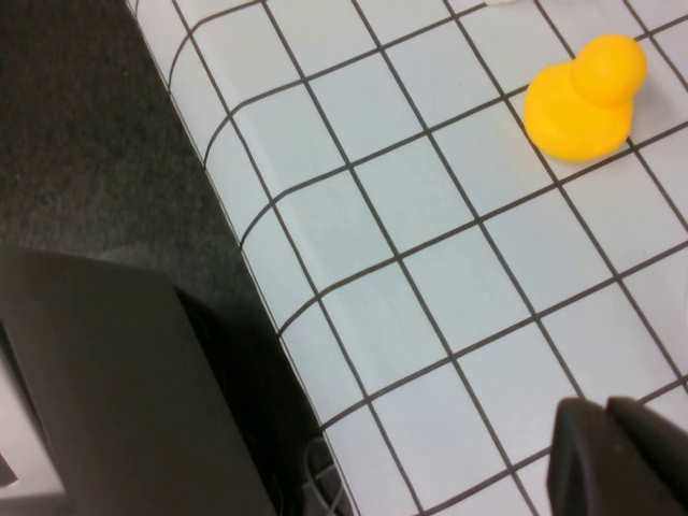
Input: How far off is the spot at pixel <428, 407> from whoever took this picture? A rough figure will do. Reply in plain English.
Output: About 30 cm from the camera.
Input: Do you think the spot at pixel <618, 348> or the spot at pixel <143, 85> is closer to the camera? Reply in plain English.
Output: The spot at pixel <618, 348>, it seems.
Input: What's the distance to the yellow duck near <586, 97> from the camera position? A rough figure will do. Reply in plain English.
Output: That's 30 cm.
Input: Estimate depth: the spot at pixel <392, 208>. A rough figure will do. Reply in plain English.
Output: Maybe 32 cm.
Input: Ranking the spot at pixel <353, 33> and the spot at pixel <560, 329> by distance from the camera, which comes out farther? Reply in plain English.
Output: Probably the spot at pixel <353, 33>.
Input: What is the distance between the camera and the spot at pixel <512, 194>? A rough figure will do. Reply in plain English.
Output: Roughly 32 cm from the viewpoint.
Input: distance from the spot at pixel <392, 208> to the yellow duck near <586, 97>? A rough figure will do. Reply in plain English.
Output: Best guess: 10 cm.
Input: Q: distance between the spot at pixel <143, 85> and the spot at pixel <512, 194>? A rough figure will do. Reply in plain English.
Output: It comes to 61 cm.
